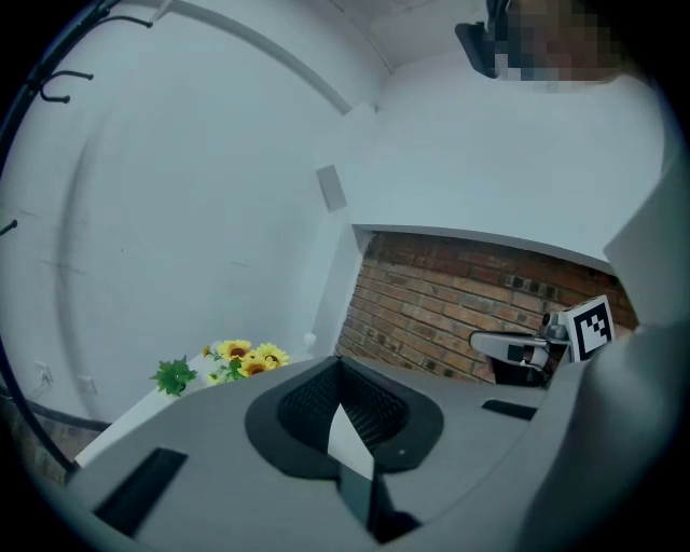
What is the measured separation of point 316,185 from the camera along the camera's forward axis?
2.603ft

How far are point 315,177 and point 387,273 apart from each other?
62.9 cm

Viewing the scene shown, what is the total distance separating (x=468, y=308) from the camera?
20.98 inches

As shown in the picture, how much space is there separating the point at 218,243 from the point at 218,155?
0.35m

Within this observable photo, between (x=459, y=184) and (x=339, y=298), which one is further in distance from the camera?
(x=339, y=298)

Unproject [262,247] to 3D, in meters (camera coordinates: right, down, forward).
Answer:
(-0.356, -0.126, 0.684)

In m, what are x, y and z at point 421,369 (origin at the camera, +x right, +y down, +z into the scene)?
(0.336, 0.399, 0.596)

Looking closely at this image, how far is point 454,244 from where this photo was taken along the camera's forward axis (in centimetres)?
61.3

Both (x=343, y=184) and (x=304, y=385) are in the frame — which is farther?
(x=343, y=184)

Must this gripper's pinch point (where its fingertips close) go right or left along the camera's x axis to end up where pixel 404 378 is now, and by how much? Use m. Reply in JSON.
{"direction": "right", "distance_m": 0.023}

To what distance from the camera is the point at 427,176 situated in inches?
22.89

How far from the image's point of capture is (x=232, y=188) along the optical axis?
540 millimetres

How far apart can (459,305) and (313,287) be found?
0.68 metres

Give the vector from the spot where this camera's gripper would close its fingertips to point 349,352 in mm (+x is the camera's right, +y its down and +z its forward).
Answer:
(36, 373, 743)

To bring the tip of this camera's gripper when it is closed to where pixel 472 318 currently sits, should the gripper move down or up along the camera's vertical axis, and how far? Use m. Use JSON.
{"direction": "down", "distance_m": 0.112}

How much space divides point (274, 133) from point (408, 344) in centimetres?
114.2

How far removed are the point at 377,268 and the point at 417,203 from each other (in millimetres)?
383

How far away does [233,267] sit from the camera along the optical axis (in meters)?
0.61

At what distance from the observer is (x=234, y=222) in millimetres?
581

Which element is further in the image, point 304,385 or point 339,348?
point 339,348

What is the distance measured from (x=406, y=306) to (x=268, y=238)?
701mm

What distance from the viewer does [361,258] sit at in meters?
0.93

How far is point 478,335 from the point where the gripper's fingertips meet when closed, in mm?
191

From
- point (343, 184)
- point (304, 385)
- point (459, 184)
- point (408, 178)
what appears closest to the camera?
point (304, 385)

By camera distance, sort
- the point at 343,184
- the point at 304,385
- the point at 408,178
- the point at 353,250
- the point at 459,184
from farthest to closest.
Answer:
the point at 353,250, the point at 343,184, the point at 408,178, the point at 459,184, the point at 304,385

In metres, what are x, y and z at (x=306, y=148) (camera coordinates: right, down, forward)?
(-0.180, -0.653, 0.700)

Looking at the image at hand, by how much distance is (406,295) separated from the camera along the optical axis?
0.72 metres
